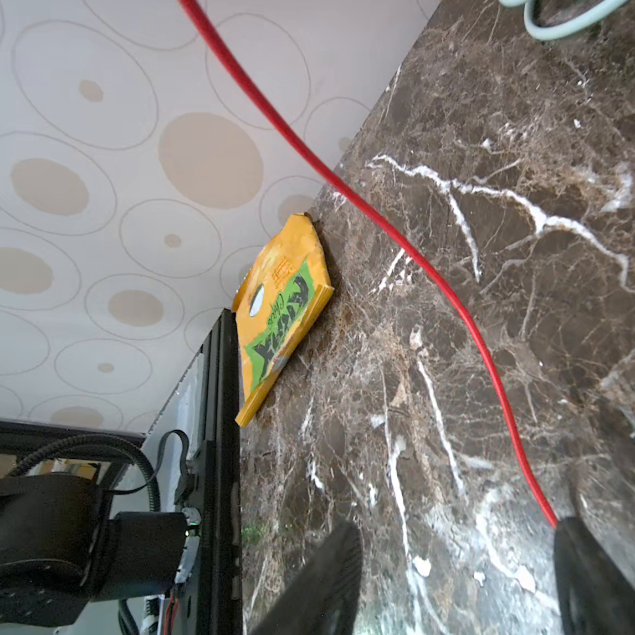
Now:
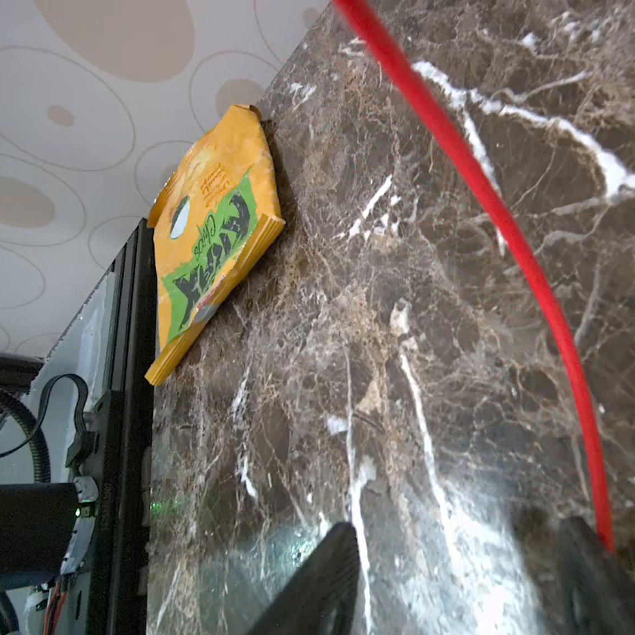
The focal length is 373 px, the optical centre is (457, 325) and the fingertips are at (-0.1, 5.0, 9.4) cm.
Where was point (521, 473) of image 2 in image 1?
[497, 417]
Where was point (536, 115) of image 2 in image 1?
[493, 190]
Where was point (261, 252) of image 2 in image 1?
[318, 313]
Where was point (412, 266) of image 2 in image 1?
[422, 301]
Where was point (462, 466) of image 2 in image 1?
[461, 424]
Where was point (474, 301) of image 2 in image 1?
[462, 315]
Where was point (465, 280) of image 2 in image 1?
[456, 302]
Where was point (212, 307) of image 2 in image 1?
[284, 359]
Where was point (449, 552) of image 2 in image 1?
[456, 482]
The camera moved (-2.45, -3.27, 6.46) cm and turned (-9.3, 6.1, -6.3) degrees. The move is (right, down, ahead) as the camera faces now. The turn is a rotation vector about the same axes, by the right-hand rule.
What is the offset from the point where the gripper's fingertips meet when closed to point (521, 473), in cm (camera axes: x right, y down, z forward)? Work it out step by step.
Match in image 1: (497, 417)
Lens distortion: small
Without the rotation = (497, 417) rotated by (9.3, -6.1, 6.3) degrees = (450, 356)
Disparity in y = 356 - 473 = -117 px
Pixels from centre = 356 - 325 = 31 px
Depth = (focal length * move down - pixels from centre * move ahead) / disparity = (373 * (-3.27) - 31 * 6.46) / (-117) = (-1219.71 - 200.26) / (-117) = -1419.97 / (-117) = 12.1 cm
Right of the camera ≈ 2.1 cm
Down from the camera ≈ 4.5 cm
Offset = (right, down, depth) - fingertips = (2.1, 4.5, 12.1) - (-0.1, 5.0, 9.4) = (2.2, -0.5, 2.7) cm
Is that point where the fingertips would close? no
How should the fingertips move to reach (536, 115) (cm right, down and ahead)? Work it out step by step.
Match in image 1: (493, 190)
Lens distortion: small
Without the rotation = (493, 190) rotated by (9.3, -6.1, 6.3) degrees = (473, 121)
Disparity in x = 473 - 536 = -63 px
Pixels from centre = 473 - 457 = 16 px
Depth = (focal length * move right - pixels from centre * move ahead) / disparity = (373 * (-2.45) - 16 * 6.46) / (-63) = (-913.85 - 103.36) / (-63) = -1017.21 / (-63) = 16.1 cm
Right of the camera ≈ 3.4 cm
Down from the camera ≈ -8.4 cm
Offset = (right, down, depth) - fingertips = (3.4, -8.4, 16.1) - (-0.1, 5.0, 9.4) = (3.5, -13.4, 6.7) cm
Is that point where the fingertips would close? no
